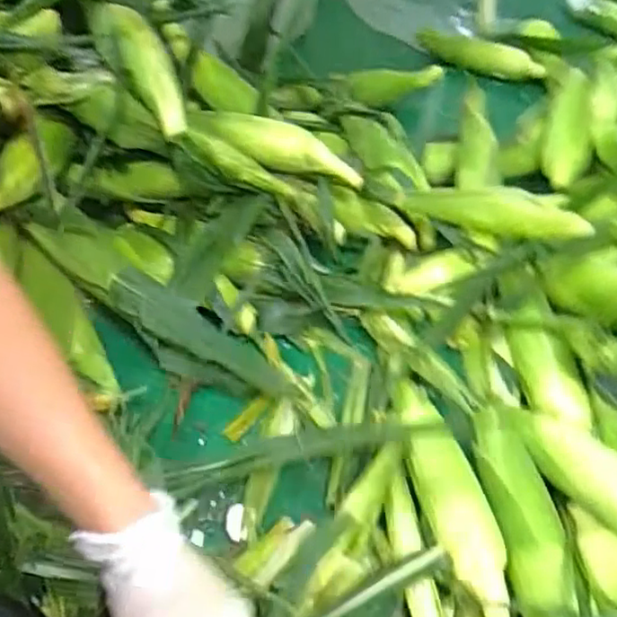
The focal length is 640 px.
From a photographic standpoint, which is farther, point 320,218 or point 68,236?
point 320,218

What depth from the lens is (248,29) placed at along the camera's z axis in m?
0.926

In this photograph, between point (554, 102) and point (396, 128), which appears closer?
point (396, 128)

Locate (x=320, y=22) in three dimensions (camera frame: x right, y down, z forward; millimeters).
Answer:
(20, -502, 1141)

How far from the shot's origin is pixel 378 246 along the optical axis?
784mm

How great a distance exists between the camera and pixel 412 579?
51.2cm

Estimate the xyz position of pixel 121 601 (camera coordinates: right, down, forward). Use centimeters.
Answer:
(-9.8, 15.4, 32.9)

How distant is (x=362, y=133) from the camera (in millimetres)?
849

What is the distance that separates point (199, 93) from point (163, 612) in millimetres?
636

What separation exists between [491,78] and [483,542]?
82.1cm

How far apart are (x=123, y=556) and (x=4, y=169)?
41.4 centimetres

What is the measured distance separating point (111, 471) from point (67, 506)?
0.107ft

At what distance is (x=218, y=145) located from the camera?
72.2cm

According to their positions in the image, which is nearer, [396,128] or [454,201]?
[454,201]

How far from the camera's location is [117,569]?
328 millimetres

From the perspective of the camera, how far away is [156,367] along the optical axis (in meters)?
0.654

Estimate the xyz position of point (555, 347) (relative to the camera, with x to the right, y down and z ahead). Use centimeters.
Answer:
(25.0, 3.9, 65.4)

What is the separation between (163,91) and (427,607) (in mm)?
549

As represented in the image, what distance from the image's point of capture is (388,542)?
0.551 metres

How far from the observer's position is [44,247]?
0.664m

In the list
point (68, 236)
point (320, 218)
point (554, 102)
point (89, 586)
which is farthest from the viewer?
point (554, 102)

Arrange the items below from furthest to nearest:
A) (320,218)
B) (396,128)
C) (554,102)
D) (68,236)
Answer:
(554,102)
(396,128)
(320,218)
(68,236)

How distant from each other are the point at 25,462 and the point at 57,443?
0.078ft
